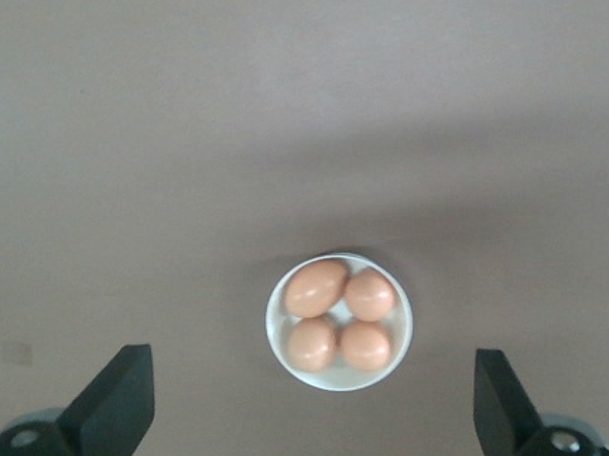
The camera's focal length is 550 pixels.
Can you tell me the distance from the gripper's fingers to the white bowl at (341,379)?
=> My estimate: 32.3 centimetres.
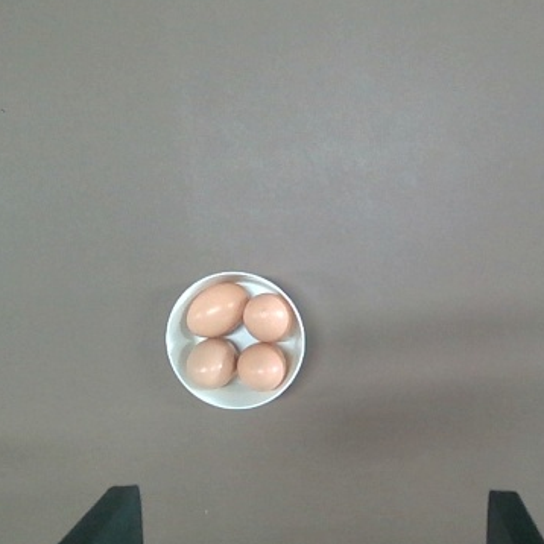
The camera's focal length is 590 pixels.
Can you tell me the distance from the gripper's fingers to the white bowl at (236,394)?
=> My estimate: 36.4 centimetres.
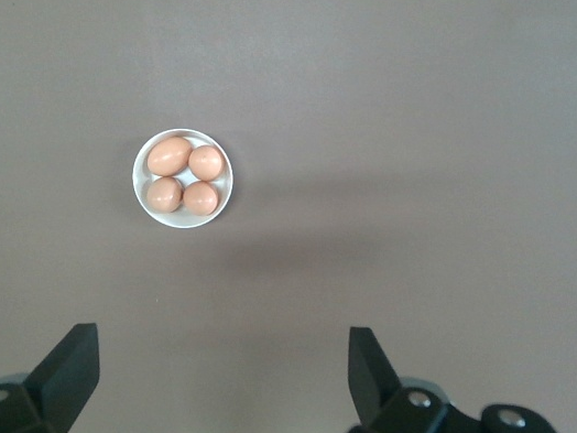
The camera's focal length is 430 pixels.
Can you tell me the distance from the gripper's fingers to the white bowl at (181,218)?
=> My estimate: 36.4 centimetres.
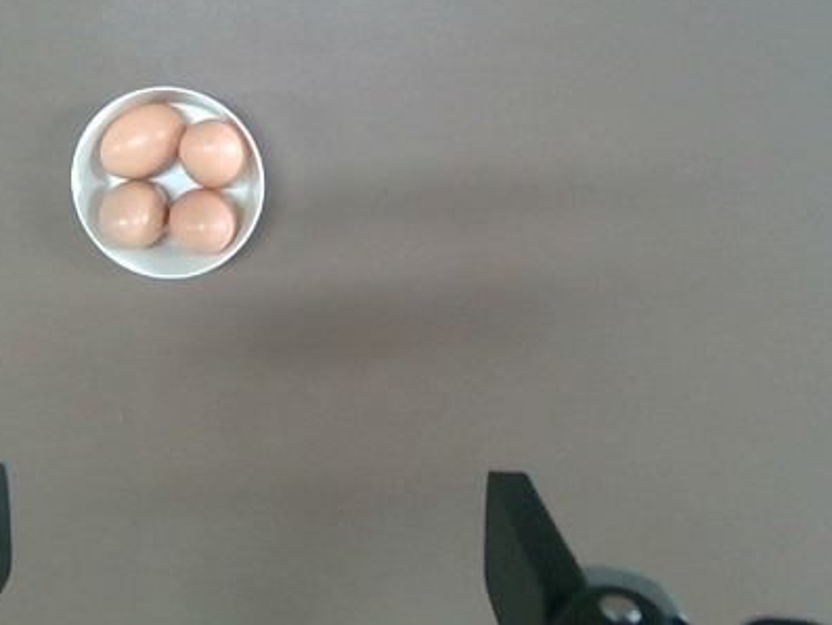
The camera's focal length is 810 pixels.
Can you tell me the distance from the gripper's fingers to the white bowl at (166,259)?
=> My estimate: 35.9 centimetres.
